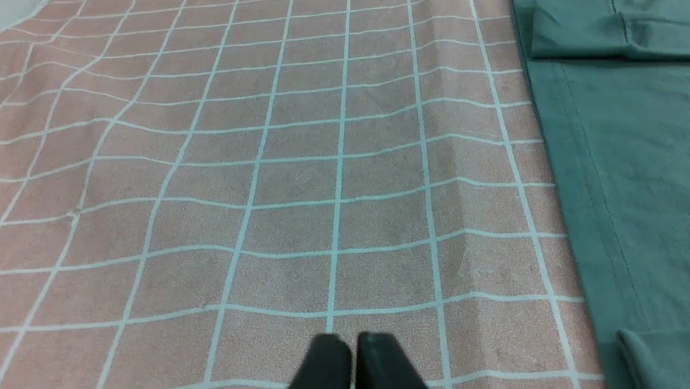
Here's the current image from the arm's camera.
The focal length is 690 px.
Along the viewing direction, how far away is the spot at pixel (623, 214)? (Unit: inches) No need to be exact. 13 in
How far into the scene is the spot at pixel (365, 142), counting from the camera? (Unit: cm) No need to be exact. 40 cm
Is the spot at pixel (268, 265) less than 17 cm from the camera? nope
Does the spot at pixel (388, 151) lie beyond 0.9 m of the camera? nope
